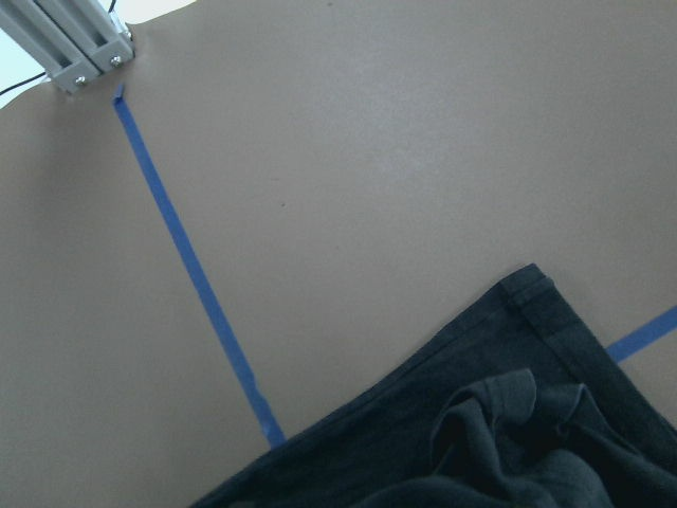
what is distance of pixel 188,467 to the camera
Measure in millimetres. about 288 mm
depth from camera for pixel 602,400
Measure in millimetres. about 258 mm
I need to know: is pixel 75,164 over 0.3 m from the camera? yes
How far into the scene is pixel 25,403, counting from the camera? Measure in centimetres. about 31.9 cm
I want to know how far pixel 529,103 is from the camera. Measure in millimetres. about 325 mm
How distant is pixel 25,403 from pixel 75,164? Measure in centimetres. about 17.6 cm
